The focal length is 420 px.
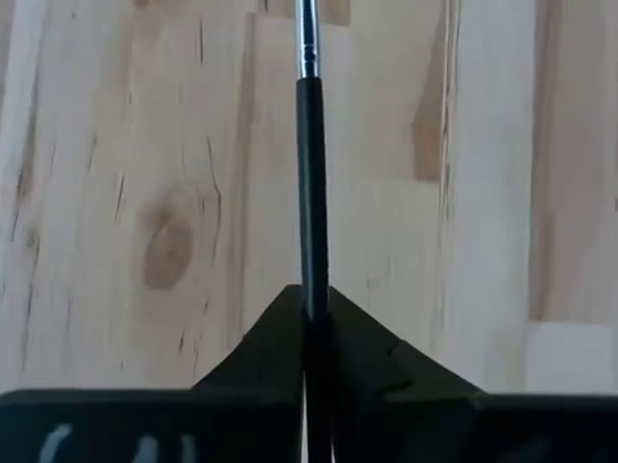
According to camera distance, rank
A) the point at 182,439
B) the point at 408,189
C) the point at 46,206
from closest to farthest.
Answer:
the point at 182,439, the point at 46,206, the point at 408,189

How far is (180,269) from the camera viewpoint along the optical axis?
0.157m

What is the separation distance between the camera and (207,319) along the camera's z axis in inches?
6.22

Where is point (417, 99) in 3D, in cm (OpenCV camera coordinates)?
(4.6, -5.7, 18.3)

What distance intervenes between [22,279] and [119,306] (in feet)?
0.118

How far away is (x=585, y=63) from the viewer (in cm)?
20.2

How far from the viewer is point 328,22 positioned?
0.177m

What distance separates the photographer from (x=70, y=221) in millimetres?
149

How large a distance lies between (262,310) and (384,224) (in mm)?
61

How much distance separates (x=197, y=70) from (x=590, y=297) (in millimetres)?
196

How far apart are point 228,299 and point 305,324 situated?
83 millimetres

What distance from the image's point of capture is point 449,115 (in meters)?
0.186

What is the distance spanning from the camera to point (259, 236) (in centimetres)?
16.5

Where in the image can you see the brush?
[310, 193]

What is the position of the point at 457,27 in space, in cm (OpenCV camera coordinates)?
(6.5, -9.0, 19.0)

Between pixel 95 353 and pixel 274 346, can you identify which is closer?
pixel 274 346

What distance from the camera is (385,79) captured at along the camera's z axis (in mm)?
181

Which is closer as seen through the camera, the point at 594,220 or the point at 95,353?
the point at 95,353
